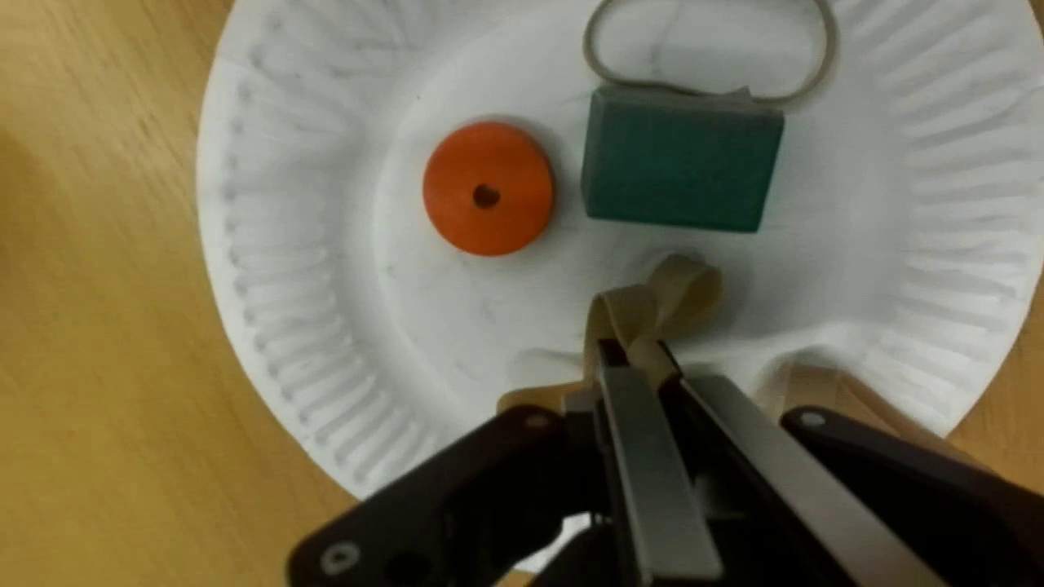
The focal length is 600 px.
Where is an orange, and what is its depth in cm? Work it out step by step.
Location: (487, 174)
Edge pixels: (488, 121), (488, 255)
Span in pixels = 255 - 121 = 134 px
Real span ≈ 3.9 cm
Distance from the camera = focal length * real span / span in pixels = 600 * 3.9 / 134 = 17.5 cm
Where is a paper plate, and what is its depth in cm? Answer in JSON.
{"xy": [389, 328], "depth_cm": 19.4}
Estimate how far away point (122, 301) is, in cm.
20.7
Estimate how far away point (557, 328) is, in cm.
19.5
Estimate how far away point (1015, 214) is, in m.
0.169
